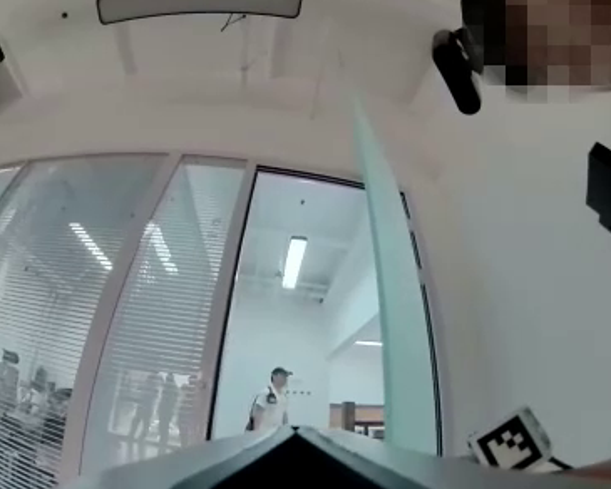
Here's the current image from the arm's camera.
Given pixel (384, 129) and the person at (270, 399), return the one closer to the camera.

the person at (270, 399)

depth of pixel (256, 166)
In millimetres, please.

1442 mm

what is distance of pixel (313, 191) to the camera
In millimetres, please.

1423 mm

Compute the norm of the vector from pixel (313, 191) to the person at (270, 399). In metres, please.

1.073 m

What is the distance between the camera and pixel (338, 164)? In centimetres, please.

156.4 cm

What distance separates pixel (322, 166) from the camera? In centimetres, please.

152.4 cm

